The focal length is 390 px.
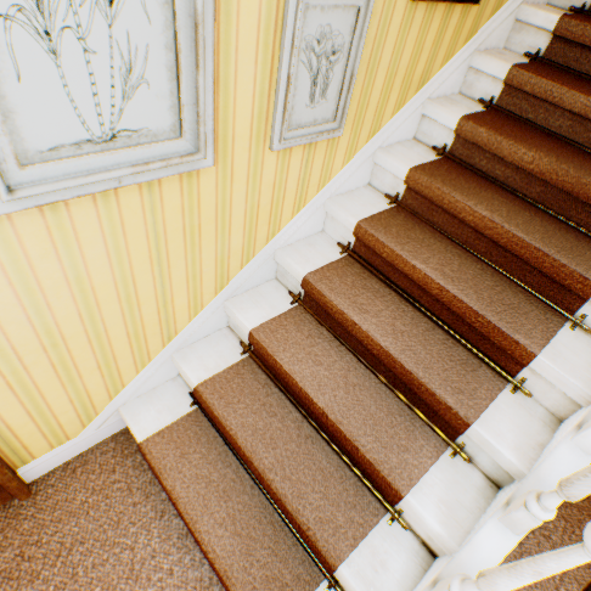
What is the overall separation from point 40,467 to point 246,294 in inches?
54.8

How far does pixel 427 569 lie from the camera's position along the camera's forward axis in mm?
1610

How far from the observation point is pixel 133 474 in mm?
2141

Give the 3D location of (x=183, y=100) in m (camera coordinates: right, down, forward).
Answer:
(-0.37, -0.63, 1.30)

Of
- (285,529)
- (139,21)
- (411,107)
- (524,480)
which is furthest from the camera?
(411,107)

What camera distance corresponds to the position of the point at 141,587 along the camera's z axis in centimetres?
180

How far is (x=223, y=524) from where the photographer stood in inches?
71.4

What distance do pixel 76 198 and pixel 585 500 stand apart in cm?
326

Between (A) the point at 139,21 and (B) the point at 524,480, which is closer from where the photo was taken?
(A) the point at 139,21

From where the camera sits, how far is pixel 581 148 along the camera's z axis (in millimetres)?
2072

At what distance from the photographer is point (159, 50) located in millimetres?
1184

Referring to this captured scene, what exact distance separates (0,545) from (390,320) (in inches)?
84.9

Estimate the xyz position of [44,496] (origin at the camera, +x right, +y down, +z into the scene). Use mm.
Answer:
(-1293, 1041, 2008)

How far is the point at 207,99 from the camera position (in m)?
1.36

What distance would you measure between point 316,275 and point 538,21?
1.98m

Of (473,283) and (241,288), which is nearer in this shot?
(473,283)

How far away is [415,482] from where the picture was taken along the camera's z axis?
1.62m

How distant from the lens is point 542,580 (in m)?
2.05

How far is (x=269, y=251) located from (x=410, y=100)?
1.15 m

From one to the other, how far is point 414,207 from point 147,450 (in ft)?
6.44

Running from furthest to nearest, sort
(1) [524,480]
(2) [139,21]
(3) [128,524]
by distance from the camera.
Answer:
(3) [128,524], (1) [524,480], (2) [139,21]

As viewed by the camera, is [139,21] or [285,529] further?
[285,529]

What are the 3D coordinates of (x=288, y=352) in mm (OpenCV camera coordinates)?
(-33, 295, 2002)
